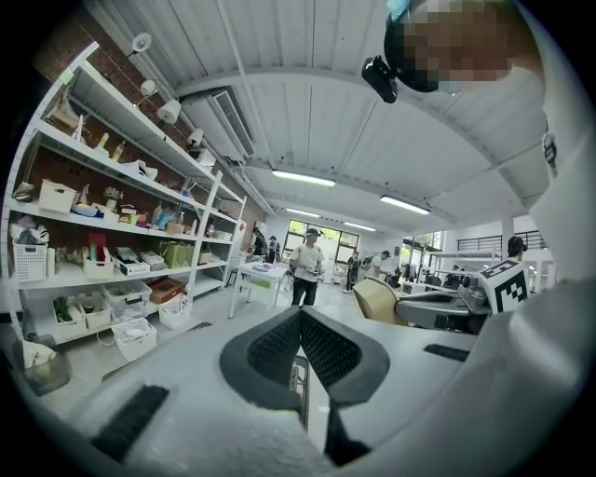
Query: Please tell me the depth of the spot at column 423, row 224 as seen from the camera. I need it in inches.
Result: 149.3
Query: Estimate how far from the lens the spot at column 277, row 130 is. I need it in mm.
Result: 1914
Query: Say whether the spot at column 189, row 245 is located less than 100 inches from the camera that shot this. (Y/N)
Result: Y
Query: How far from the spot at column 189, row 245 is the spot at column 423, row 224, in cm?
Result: 603.7
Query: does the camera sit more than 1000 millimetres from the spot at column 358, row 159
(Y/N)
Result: Y
